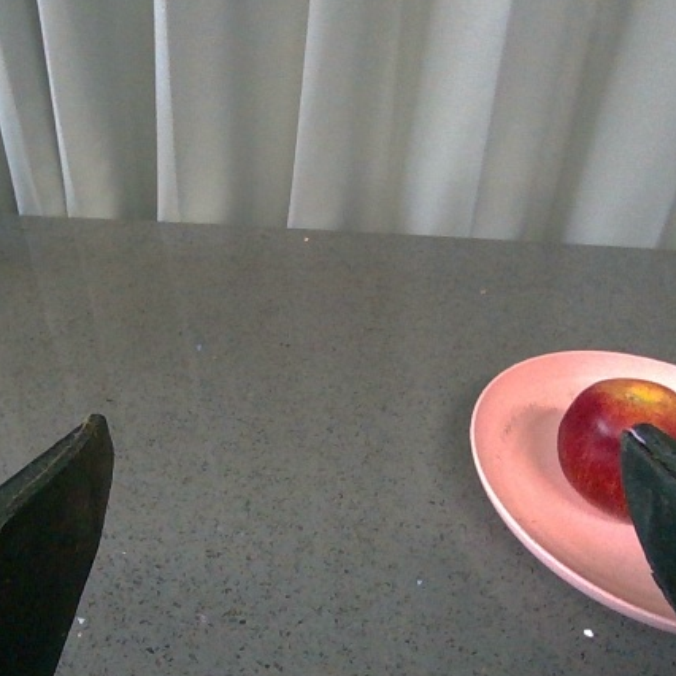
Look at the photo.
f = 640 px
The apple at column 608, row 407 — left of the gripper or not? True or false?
false

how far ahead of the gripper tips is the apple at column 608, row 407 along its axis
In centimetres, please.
21

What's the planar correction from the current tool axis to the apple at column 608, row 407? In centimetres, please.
17 to the right, 16 down

